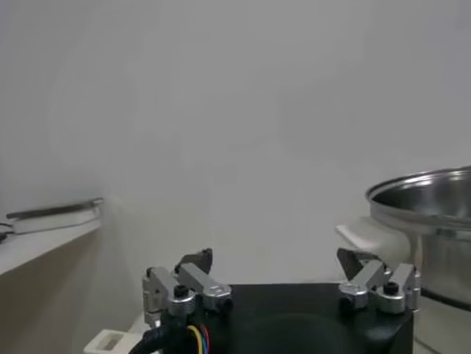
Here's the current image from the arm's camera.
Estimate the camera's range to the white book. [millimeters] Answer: 593 millimetres
